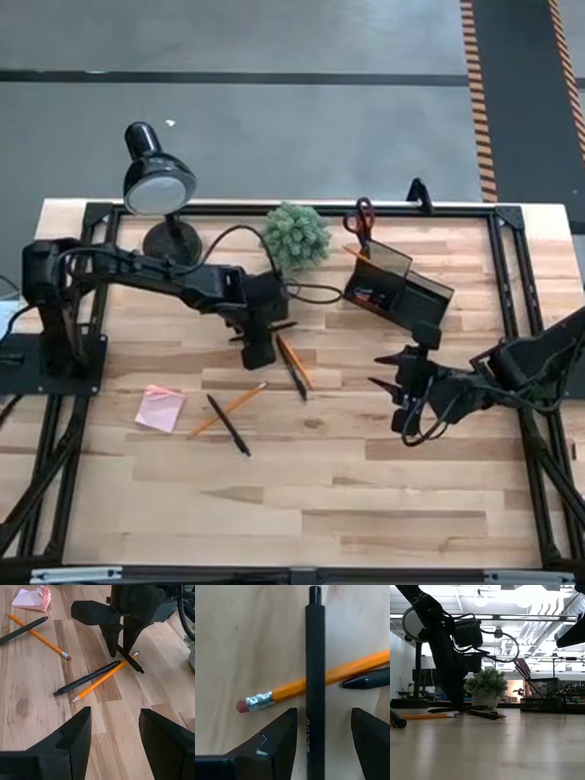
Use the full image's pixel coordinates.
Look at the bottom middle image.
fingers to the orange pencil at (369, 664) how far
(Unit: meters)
0.037
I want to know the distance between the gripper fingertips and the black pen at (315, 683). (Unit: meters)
0.024
